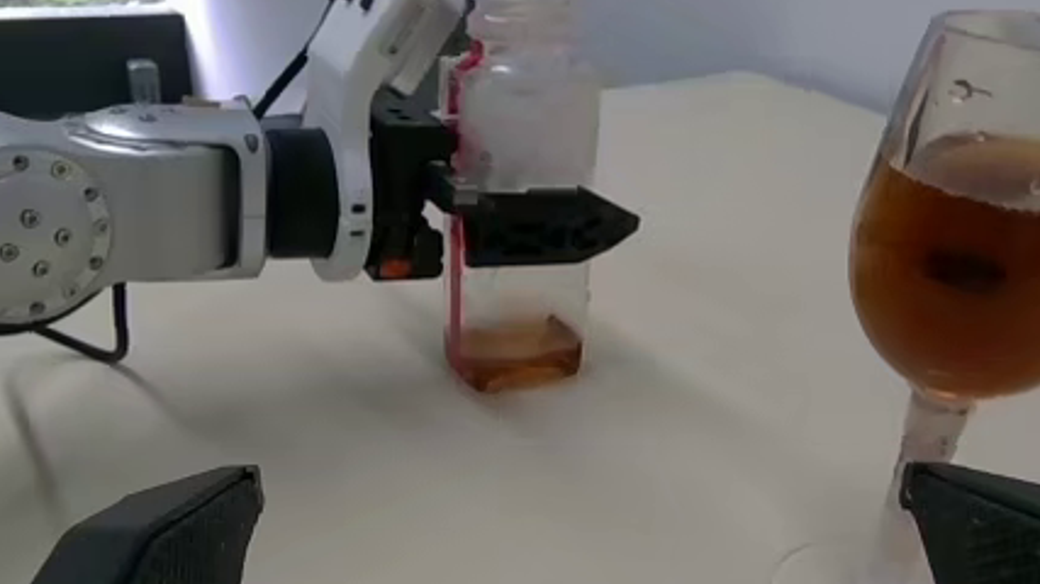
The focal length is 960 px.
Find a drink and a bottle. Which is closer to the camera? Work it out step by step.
Drink: pixel (999, 259), depth ≈ 22.2 cm
Bottle: pixel (524, 100), depth ≈ 34.2 cm
Comparison: 22.2 < 34.2
Closer to the camera: drink
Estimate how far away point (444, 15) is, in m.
0.338
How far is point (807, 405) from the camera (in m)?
0.413
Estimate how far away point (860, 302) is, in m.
0.257
